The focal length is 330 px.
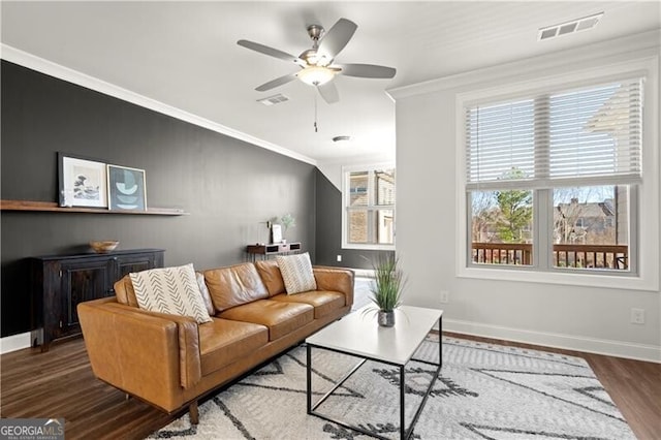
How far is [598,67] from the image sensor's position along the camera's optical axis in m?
2.92

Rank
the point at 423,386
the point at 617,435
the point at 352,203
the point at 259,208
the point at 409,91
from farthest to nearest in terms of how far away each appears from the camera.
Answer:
the point at 352,203 > the point at 259,208 > the point at 409,91 > the point at 423,386 > the point at 617,435

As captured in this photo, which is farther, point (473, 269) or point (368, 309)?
point (473, 269)

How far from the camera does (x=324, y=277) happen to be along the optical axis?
3764 mm

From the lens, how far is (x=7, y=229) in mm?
2918

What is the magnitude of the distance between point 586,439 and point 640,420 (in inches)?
19.0

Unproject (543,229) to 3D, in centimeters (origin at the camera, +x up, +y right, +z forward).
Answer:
(-10, 210, 320)

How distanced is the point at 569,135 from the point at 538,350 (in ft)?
6.63

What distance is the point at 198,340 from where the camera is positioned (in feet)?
6.05

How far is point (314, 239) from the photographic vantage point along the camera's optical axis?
7922 mm

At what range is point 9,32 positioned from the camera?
2627 millimetres

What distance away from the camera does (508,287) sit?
10.7 ft

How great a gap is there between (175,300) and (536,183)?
336cm

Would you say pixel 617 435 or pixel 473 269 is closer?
pixel 617 435

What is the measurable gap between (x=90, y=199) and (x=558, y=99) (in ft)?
15.9

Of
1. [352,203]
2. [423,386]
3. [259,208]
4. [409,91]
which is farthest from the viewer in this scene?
[352,203]

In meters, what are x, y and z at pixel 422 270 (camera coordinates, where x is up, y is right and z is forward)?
(-0.56, 1.04, 3.66)

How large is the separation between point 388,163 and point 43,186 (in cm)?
593

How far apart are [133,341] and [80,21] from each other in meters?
2.45

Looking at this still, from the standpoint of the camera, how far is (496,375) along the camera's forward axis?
97.3 inches

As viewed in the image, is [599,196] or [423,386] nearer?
[423,386]

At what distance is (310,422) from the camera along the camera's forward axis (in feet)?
6.14

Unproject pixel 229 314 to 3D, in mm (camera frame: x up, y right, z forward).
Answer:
(-785, -836, 2701)
